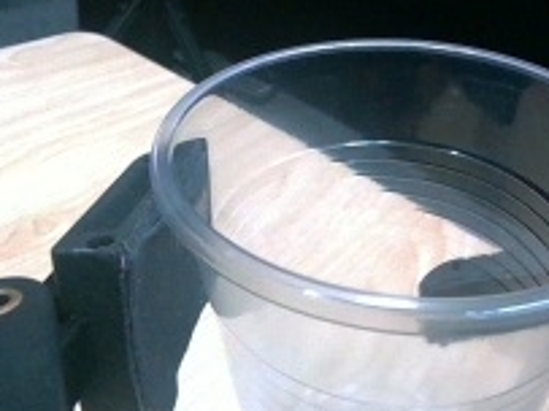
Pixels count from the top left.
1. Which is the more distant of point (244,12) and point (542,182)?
point (244,12)
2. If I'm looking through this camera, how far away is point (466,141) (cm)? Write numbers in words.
eleven centimetres
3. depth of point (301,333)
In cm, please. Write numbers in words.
seven centimetres
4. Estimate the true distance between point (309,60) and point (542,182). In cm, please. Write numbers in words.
five centimetres
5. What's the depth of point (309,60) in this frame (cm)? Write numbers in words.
eleven centimetres
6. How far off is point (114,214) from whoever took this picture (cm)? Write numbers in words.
eight centimetres
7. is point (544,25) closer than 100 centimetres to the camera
yes
